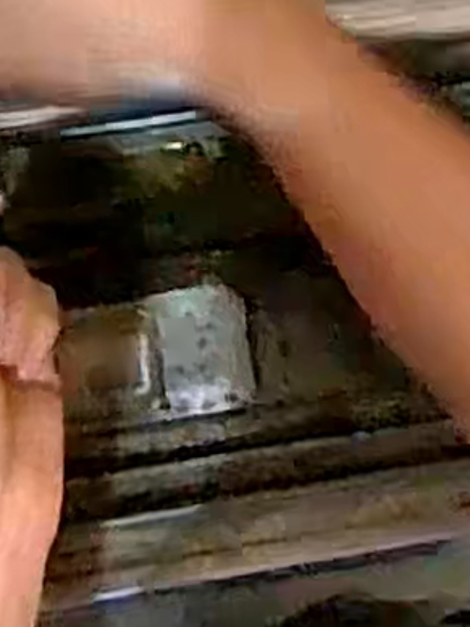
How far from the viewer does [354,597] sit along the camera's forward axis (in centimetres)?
62.8

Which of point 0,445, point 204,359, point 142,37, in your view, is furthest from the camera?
point 204,359

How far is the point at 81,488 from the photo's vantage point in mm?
638

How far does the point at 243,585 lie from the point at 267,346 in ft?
0.421

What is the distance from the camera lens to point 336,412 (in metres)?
0.628

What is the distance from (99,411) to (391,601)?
7.30 inches

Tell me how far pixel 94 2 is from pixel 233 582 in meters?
0.406

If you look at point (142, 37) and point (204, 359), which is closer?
point (142, 37)

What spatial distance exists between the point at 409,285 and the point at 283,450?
10.27 inches

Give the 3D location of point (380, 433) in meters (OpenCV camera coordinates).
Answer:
(0.079, 0.064, 0.622)

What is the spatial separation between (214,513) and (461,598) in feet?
0.455

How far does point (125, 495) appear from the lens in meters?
0.639

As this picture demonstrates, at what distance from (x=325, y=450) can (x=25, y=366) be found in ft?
0.886

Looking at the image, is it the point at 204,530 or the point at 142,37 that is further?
the point at 204,530

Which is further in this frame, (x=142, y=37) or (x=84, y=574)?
(x=84, y=574)

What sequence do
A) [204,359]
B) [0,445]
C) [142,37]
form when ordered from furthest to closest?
[204,359] → [0,445] → [142,37]

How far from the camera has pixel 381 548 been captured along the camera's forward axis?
624 mm

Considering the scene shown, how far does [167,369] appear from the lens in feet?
2.092

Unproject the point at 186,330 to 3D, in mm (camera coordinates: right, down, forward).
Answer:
(-26, 9, 637)

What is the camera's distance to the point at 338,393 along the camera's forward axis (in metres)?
0.626

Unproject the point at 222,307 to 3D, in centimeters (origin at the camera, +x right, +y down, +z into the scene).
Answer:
(-0.7, -0.4, 63.5)

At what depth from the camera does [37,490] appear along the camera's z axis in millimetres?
380

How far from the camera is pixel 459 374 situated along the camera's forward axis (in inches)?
16.26
